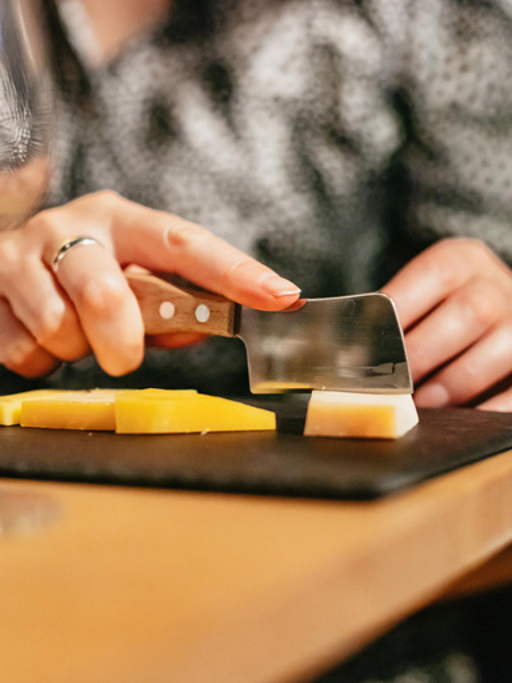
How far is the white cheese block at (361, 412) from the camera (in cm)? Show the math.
Edges: (305, 414), (419, 418)
Physical size ≈ 6.9 cm
Size in the image = √((419 - 305)² + (418 - 414)²) = 114 px
Focal length ≈ 940 px
Depth = focal length × physical size / size in the image = 940 × 6.9 / 114 = 56.9 cm
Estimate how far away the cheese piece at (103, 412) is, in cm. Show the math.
Edges: (19, 422), (195, 393)
Physical size ≈ 12.2 cm
Size in the image = √((195 - 19)² + (422 - 393)²) = 178 px
Depth = focal length × physical size / size in the image = 940 × 12.2 / 178 = 64.4 cm
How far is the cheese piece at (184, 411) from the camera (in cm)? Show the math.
Edges: (113, 413), (275, 414)
Physical size ≈ 10.4 cm
Size in the image = √((275 - 113)² + (414 - 413)²) = 162 px
Depth = focal length × physical size / size in the image = 940 × 10.4 / 162 = 60.3 cm
